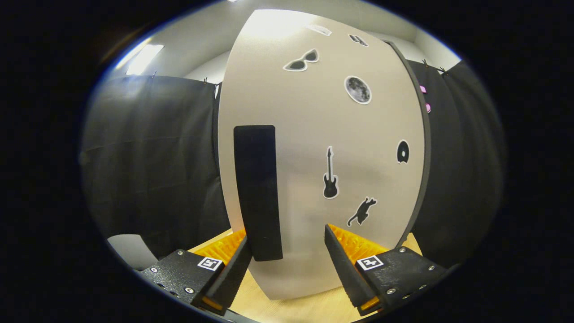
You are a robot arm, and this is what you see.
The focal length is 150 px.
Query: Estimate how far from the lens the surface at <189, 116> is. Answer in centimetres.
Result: 87.2
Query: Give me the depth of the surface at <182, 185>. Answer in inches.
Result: 32.9
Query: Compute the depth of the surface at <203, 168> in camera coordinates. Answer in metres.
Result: 0.988
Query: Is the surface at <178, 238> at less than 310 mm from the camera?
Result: no
